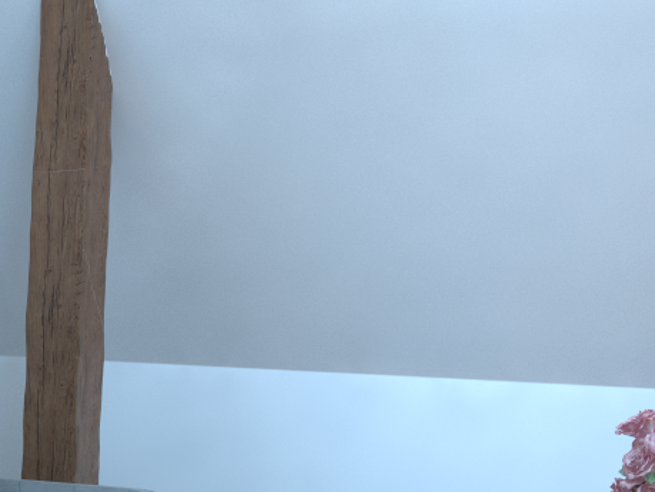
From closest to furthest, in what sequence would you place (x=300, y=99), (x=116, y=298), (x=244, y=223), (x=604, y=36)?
1. (x=604, y=36)
2. (x=300, y=99)
3. (x=244, y=223)
4. (x=116, y=298)

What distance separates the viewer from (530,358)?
3585 mm

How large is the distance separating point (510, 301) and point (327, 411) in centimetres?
67

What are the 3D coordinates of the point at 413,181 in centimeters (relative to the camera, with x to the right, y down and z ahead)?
(23, -17, 338)

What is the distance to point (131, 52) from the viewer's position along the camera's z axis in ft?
11.2

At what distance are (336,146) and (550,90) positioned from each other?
0.60 meters

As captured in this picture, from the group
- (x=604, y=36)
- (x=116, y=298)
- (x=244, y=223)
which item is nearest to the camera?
(x=604, y=36)

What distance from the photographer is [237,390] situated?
3868 mm

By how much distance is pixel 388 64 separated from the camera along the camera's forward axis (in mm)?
3221

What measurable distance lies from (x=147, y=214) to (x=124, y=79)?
0.42 metres

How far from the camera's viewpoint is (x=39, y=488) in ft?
9.61

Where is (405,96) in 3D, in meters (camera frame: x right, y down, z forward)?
(0.20, -0.39, 3.26)

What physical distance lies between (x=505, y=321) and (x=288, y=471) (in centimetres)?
80

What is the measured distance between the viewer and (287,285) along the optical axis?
12.0 feet

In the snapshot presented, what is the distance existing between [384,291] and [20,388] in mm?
1266

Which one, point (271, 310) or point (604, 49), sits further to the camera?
point (271, 310)

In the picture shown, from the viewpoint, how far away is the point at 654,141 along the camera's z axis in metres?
3.14

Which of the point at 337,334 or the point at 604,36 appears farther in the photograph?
the point at 337,334

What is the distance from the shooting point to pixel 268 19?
10.6 feet

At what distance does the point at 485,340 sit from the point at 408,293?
26cm

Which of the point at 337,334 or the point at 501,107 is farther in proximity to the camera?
the point at 337,334

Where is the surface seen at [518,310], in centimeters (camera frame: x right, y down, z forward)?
(53, 18, 351)

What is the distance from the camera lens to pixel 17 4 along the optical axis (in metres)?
3.41
